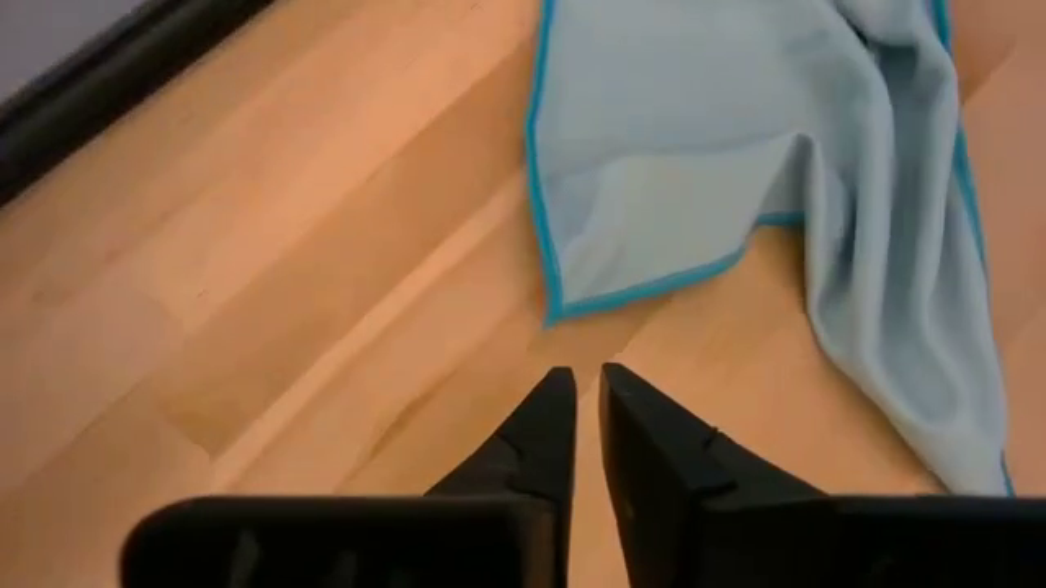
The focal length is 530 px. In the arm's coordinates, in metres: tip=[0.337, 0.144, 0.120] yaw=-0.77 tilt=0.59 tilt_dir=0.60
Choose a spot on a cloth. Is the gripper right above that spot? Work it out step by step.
Cloth: pixel (736, 115)
Where the gripper would land: (514, 407)
Gap right in the picture ≈ 0.115 m
Gap up in the picture ≈ 0.150 m
Picture right, in the arm's axes = (cos(yaw), sin(yaw)) = (cos(-0.77), sin(-0.77)) = (0.718, -0.696)
Picture up, in the arm's axes = (-sin(yaw), cos(yaw)) = (0.696, 0.718)
Move = gap right × picture right + gap up × picture up = 0.115 × (0.718, -0.696) + 0.150 × (0.696, 0.718) = (0.187, 0.028) m
Goal = tip + move = (0.337, 0.144) + (0.187, 0.028) = (0.524, 0.172) m
Length of the move = √(0.187² + 0.028²) = 0.189 m
Lined up (within 0.02 m)? 0.189 ≥ 0.02, so no
